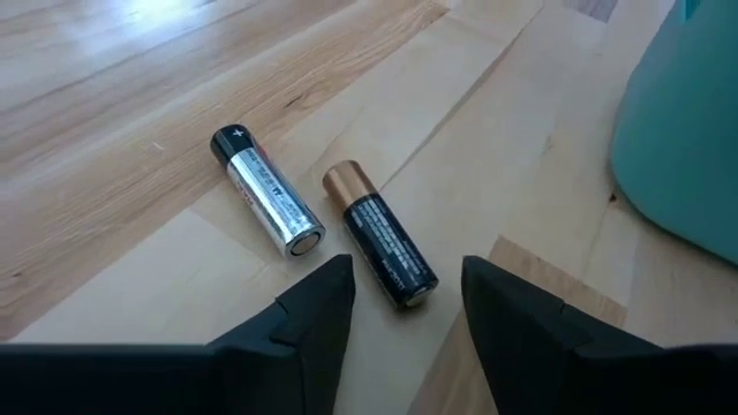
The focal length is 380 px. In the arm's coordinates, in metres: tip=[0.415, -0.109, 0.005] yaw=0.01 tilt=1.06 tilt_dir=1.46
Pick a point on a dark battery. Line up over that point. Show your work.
Dark battery: pixel (378, 234)
Going straight down, the gripper lands at: (407, 276)
Offset right in the image ≈ -0.010 m
Offset up in the image ≈ 0.008 m
Image right, in the arm's axes = (cos(yaw), sin(yaw)) = (cos(0.01), sin(0.01)) = (1.000, 0.010)
Image up, in the arm's axes = (-sin(yaw), cos(yaw)) = (-0.010, 1.000)
Move = offset right × image right + offset up × image up = -0.010 × (1.000, 0.010) + 0.008 × (-0.010, 1.000) = (-0.010, 0.008) m
New position = tip + move = (0.415, -0.109) + (-0.010, 0.008) = (0.405, -0.101) m
Length of the move = √((-0.010)² + 0.008²) = 0.013 m
Lined up to begin with (within 0.02 m)? 0.013 < 0.02, so yes
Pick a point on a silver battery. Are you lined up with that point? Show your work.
Silver battery: pixel (265, 189)
Going straight down, the gripper lands at: (407, 276)
Offset right in the image ≈ -0.044 m
Offset up in the image ≈ 0.020 m
Image right, in the arm's axes = (cos(yaw), sin(yaw)) = (cos(0.01), sin(0.01)) = (1.000, 0.010)
Image up, in the arm's axes = (-sin(yaw), cos(yaw)) = (-0.010, 1.000)
Move = offset right × image right + offset up × image up = -0.044 × (1.000, 0.010) + 0.020 × (-0.010, 1.000) = (-0.044, 0.020) m
New position = tip + move = (0.415, -0.109) + (-0.044, 0.020) = (0.371, -0.089) m
Length of the move = √((-0.044)² + 0.020²) = 0.048 m
Lined up (within 0.02 m)? 0.048 ≥ 0.02, so no
